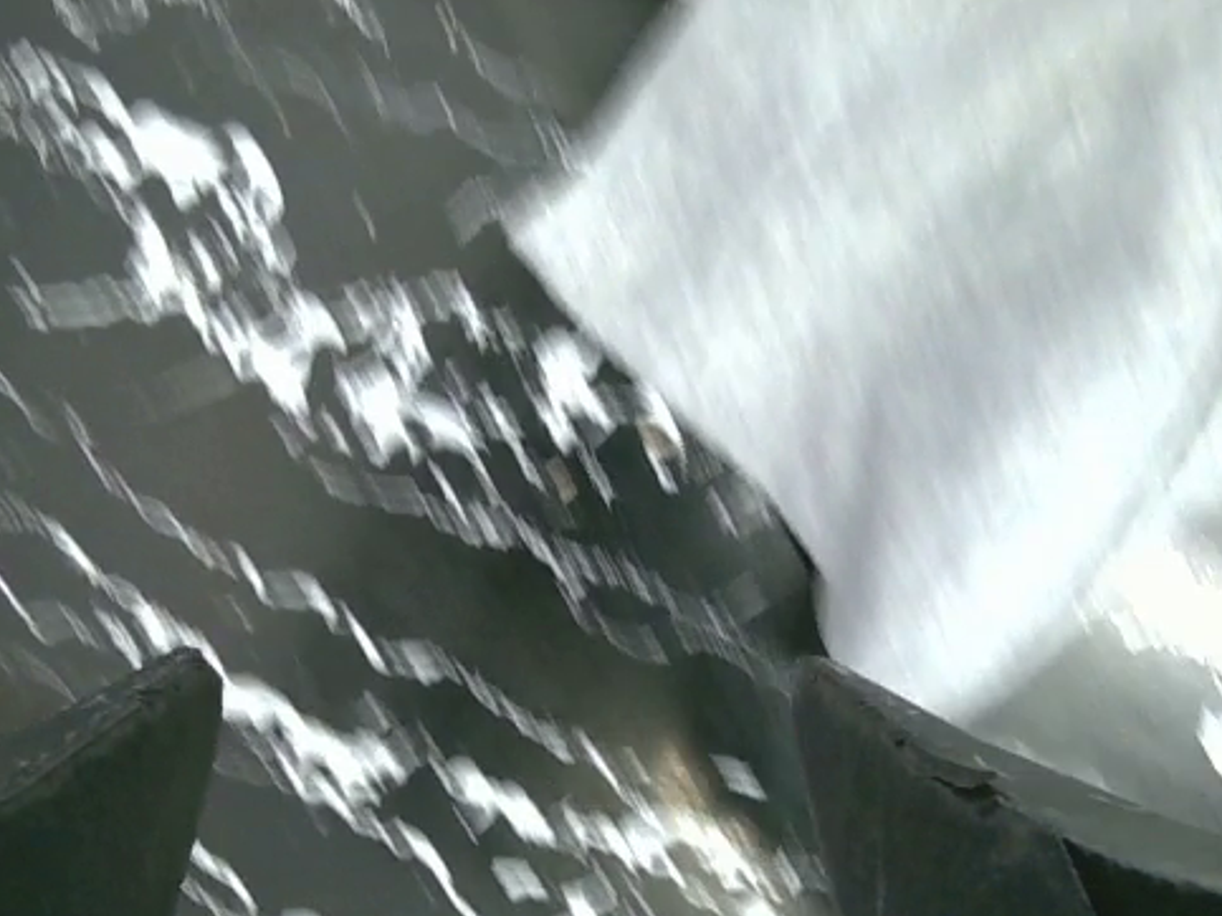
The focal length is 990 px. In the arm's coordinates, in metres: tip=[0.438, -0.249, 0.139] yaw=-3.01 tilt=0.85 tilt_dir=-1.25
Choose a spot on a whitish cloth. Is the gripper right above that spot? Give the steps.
Whitish cloth: pixel (947, 216)
Where the gripper would land: (607, 611)
Gap right in the picture ≈ 0.079 m
Gap up in the picture ≈ 0.093 m
Picture right, in the arm's axes = (cos(yaw), sin(yaw)) = (cos(-3.01), sin(-3.01)) = (-0.991, -0.131)
Picture up, in the arm's axes = (-sin(yaw), cos(yaw)) = (0.131, -0.991)
Move = gap right · picture right + gap up · picture up = 0.079 · (-0.991, -0.131) + 0.093 · (0.131, -0.991) = (-0.066, -0.103) m
New position = tip + move = (0.438, -0.249) + (-0.066, -0.103) = (0.372, -0.352) m
Length of the move = √((-0.066)² + (-0.103)²) = 0.122 m
Lined up (within 0.02 m)? 0.122 ≥ 0.02, so no
